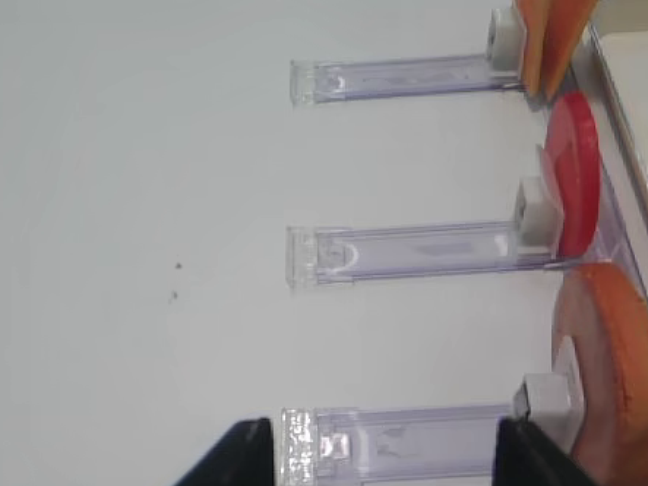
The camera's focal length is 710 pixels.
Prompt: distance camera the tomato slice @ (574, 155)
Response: about 34.1cm

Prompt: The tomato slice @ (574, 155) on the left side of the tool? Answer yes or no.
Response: no

